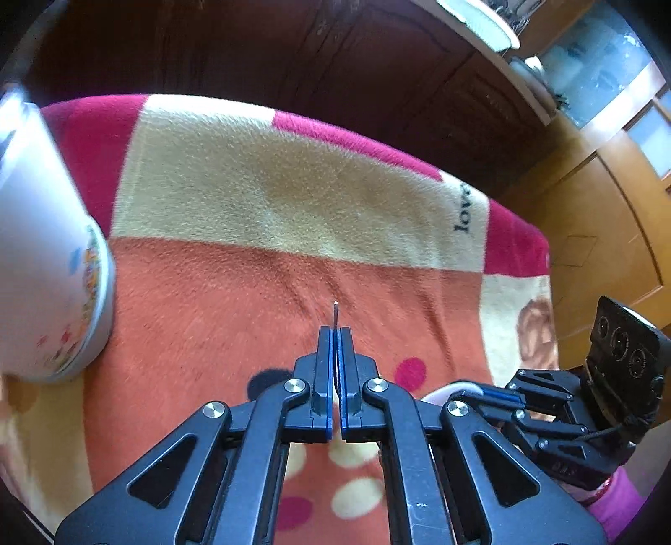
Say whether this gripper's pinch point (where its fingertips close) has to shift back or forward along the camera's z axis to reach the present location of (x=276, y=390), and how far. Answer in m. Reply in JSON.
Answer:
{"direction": "back", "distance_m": 0.054}

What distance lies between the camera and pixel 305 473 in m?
0.119

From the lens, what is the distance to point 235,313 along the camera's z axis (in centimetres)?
14.3

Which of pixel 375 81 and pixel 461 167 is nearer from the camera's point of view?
pixel 375 81

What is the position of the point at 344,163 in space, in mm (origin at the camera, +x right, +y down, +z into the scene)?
(9, -80, 174)

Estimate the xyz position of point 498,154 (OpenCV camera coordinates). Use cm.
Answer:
(71.7, -51.9, 86.3)

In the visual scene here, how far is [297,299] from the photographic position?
164 millimetres

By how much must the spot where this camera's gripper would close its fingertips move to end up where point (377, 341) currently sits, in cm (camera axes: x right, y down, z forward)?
(3.3, 1.2, 4.8)

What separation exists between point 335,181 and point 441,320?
0.476ft

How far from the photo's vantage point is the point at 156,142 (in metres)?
0.119

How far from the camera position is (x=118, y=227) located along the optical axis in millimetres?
120

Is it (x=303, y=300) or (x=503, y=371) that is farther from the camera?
(x=503, y=371)

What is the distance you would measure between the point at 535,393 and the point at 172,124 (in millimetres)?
314

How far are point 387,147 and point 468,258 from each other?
0.450 ft

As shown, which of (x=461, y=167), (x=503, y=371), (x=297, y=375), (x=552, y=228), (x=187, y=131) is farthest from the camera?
(x=461, y=167)

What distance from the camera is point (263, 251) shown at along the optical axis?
0.161 meters

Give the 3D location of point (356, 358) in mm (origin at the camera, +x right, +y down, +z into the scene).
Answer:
(10, 34, 101)

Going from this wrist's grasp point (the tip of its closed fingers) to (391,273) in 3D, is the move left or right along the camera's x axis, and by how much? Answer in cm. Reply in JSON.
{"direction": "right", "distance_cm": 4.8}

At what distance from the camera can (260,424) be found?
0.200 feet

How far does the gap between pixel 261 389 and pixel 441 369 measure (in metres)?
0.146

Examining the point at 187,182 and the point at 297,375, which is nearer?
the point at 297,375

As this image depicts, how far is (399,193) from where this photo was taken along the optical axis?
19.7cm

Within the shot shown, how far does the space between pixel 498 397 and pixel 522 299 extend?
24.4 cm

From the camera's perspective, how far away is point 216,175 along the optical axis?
0.142 metres

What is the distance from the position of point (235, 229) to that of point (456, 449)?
0.157m

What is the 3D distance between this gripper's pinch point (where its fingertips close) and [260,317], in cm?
4.7

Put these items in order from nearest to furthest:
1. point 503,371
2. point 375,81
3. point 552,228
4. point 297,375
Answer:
point 297,375 < point 503,371 < point 375,81 < point 552,228
